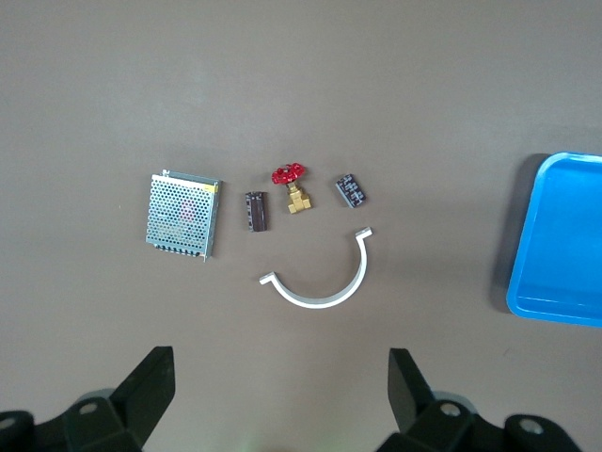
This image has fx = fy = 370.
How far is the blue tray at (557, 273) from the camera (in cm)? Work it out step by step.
Actual size ≈ 26.2 cm
Edges: (554, 154), (554, 320)
Size in the image = 320 − 154 = 166 px
Depth = focal length × actual size ÷ size in the image = 370 × 26.2 ÷ 166 = 58.4 cm
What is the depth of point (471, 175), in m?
0.574
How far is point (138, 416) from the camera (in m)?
0.120
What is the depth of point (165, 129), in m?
0.582
